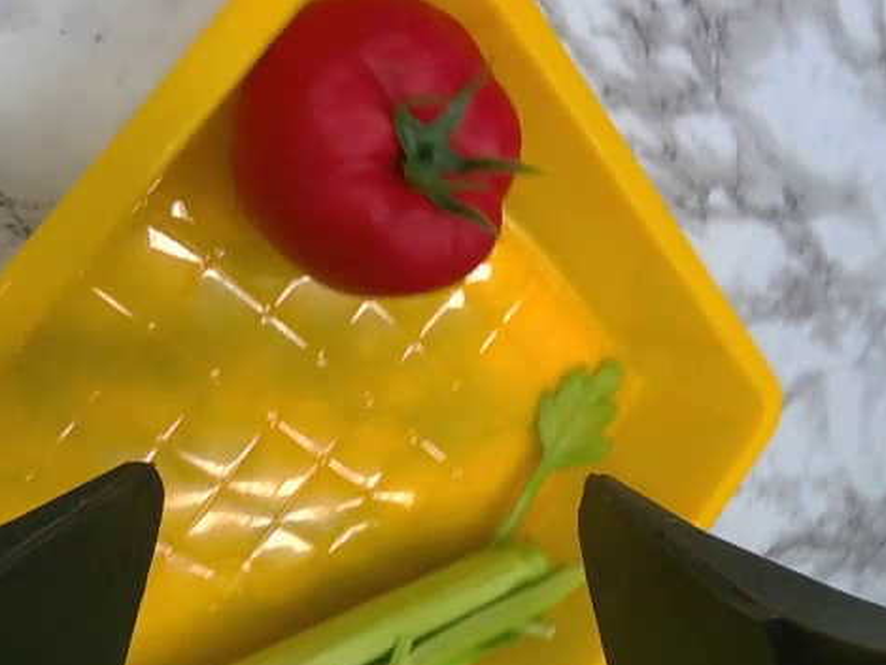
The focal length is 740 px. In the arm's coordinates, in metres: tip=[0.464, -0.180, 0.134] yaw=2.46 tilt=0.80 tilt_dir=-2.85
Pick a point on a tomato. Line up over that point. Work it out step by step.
Tomato: pixel (378, 136)
Where the gripper would land: (205, 390)
Gap right in the picture ≈ 0.027 m
Gap up in the picture ≈ 0.073 m
Picture right, in the arm's axes = (cos(yaw), sin(yaw)) = (cos(2.46), sin(2.46)) = (-0.777, 0.630)
Picture up, in the arm's axes = (-sin(yaw), cos(yaw)) = (-0.630, -0.777)
Move = gap right × picture right + gap up × picture up = 0.027 × (-0.777, 0.630) + 0.073 × (-0.630, -0.777) = (-0.067, -0.040) m
New position = tip + move = (0.464, -0.180) + (-0.067, -0.040) = (0.397, -0.220) m
Length of the move = √((-0.067)² + (-0.040)²) = 0.078 m
Lined up before moving (within 0.02 m)? 0.078 ≥ 0.02, so no
